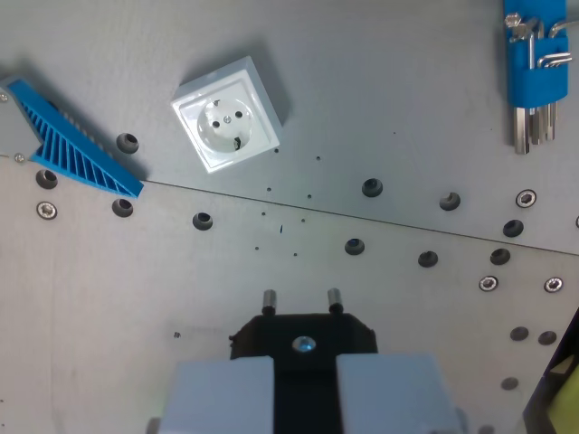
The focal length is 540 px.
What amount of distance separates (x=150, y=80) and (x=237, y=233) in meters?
0.149

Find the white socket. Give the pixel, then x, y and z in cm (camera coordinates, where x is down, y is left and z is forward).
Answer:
[228,114], at (-8.0, 4.3, 41.3)

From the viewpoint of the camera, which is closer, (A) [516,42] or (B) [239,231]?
(A) [516,42]

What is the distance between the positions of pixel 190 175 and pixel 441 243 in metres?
0.231

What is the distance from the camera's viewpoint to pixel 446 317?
1.794ft

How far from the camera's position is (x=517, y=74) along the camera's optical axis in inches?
16.57

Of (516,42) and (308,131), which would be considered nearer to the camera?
(516,42)

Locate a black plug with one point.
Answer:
[305, 342]

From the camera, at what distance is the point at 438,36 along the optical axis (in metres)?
0.422

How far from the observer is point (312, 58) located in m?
0.427

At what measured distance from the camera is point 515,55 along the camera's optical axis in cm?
41.3

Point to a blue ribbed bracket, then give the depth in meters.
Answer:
(72,145), 0.428 meters

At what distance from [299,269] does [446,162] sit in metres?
0.161

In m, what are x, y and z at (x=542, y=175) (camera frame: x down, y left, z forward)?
(-0.041, -0.218, 0.478)

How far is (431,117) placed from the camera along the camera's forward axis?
1.479 ft

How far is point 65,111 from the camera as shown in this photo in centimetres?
45.0

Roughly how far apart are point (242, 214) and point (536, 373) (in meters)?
0.351

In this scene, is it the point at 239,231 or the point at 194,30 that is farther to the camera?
the point at 239,231

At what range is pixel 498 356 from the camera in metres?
0.571

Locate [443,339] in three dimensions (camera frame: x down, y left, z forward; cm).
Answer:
(11.6, -15.7, 56.0)

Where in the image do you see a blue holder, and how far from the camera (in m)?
(536, 72), 0.413 m
